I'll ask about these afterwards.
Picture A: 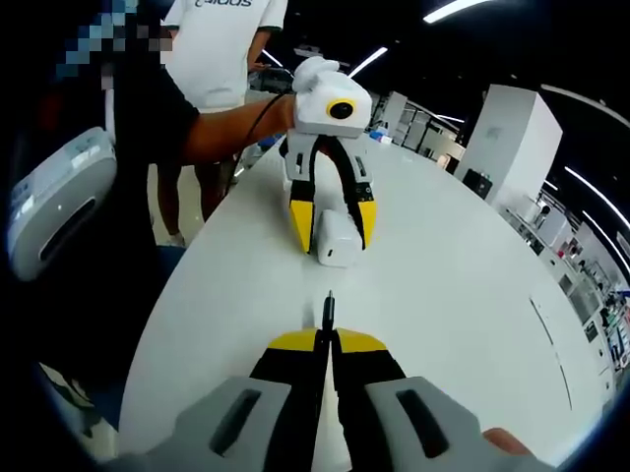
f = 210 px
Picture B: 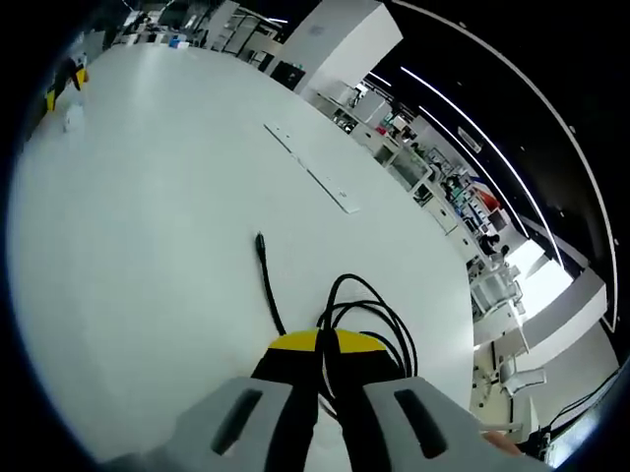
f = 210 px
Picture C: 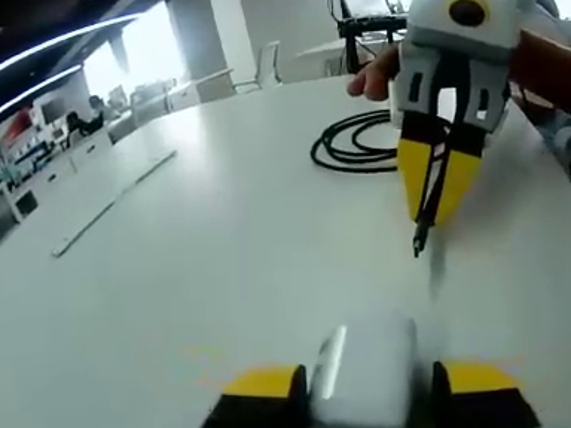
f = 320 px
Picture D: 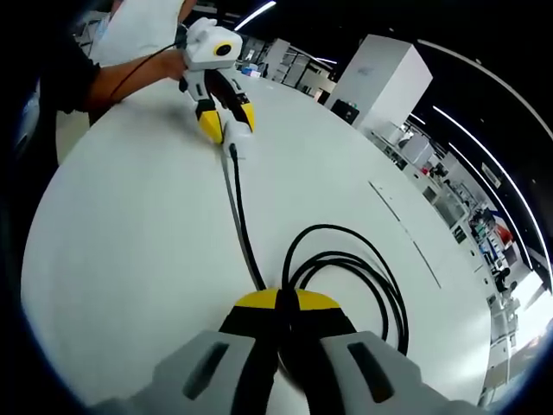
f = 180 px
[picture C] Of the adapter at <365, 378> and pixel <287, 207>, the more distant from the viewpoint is pixel <287, 207>.
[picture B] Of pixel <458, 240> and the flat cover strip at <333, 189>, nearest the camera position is the flat cover strip at <333, 189>.
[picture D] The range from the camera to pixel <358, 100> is 2481 mm.
